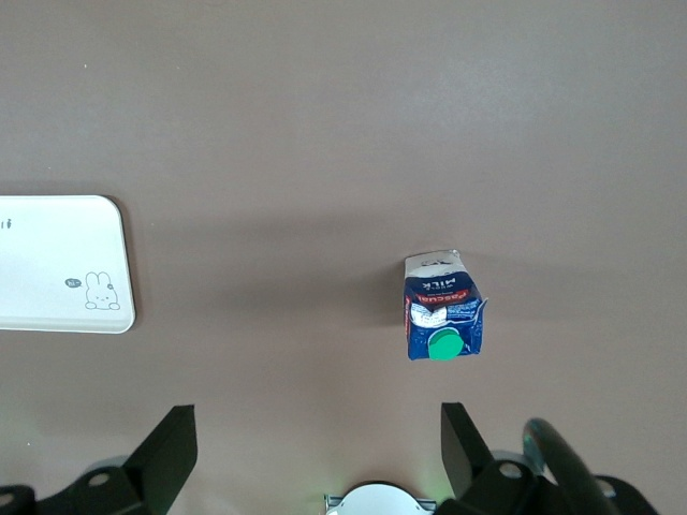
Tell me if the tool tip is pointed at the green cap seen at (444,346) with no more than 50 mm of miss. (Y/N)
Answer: N.
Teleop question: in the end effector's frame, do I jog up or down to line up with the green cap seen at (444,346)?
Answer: Down.
